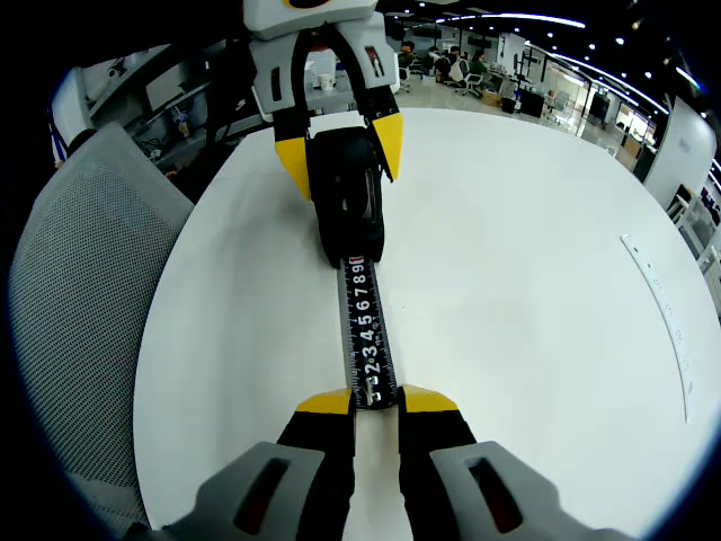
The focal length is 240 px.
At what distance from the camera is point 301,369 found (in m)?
0.13

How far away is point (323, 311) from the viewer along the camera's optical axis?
0.514 ft

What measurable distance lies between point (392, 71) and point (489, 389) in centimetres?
21.0

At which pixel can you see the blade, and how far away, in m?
(366, 321), 0.139 m

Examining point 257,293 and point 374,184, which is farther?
point 257,293

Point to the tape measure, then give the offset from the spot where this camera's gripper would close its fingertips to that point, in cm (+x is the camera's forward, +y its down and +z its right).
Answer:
(347, 203), offset (1.4, -10.6, -1.7)

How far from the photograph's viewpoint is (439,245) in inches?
7.35

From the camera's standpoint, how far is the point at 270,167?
0.29 metres

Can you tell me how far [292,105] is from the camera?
12.0 cm

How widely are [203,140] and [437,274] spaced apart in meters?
1.19

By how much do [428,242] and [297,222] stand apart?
119 mm

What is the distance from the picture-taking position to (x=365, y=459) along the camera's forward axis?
10.1 centimetres

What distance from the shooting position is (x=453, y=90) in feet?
11.38

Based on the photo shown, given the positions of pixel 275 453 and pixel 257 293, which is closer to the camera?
pixel 275 453

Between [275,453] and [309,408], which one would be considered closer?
[275,453]

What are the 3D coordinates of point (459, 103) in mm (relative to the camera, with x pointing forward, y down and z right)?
(2913, -2804, 1464)

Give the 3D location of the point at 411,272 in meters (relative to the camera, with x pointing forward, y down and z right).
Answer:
(0.172, -0.003, 0.031)

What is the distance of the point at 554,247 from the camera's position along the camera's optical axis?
0.18m

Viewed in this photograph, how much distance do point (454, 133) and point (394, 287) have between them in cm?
33.1

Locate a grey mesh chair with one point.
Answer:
(79,293)
